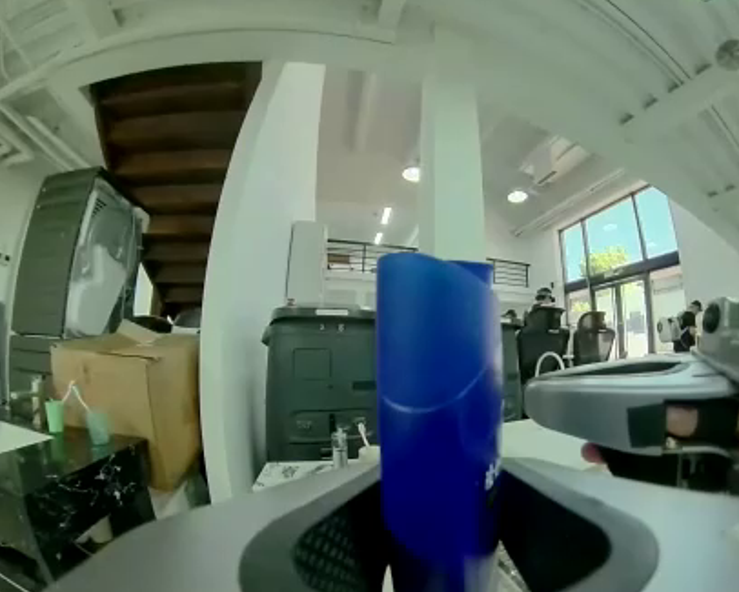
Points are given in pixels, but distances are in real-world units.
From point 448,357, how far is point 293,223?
2.47 meters

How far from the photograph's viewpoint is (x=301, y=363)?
114.0 centimetres

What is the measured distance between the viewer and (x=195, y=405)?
990 mm

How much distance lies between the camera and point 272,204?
5.432ft

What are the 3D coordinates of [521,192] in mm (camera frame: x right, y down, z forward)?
(3630, -2703, 5966)

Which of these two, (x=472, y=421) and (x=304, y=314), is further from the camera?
(x=304, y=314)

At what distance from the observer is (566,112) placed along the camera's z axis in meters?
1.43

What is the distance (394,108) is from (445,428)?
5.39 m

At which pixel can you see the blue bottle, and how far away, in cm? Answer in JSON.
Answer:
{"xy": [441, 489], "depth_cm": 6.3}

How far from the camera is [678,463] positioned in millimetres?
62

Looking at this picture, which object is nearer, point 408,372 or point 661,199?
point 408,372

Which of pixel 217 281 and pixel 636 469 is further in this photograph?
pixel 217 281

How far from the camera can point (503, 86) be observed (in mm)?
1400

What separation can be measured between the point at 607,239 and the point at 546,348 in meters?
5.61

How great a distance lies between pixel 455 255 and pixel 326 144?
16.574ft

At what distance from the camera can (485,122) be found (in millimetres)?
4358

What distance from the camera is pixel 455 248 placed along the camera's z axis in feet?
3.19

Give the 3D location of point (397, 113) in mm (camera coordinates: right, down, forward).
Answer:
(355, -3197, 4433)
